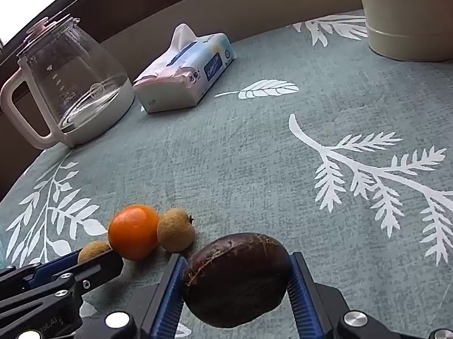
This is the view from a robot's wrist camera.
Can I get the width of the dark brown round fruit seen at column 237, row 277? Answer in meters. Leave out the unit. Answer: 0.040
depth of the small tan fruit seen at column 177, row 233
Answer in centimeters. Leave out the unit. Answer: 19.5
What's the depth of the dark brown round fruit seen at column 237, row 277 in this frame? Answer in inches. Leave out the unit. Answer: 3.9
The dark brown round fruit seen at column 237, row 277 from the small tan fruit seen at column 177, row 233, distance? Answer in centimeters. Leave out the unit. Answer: 10.4
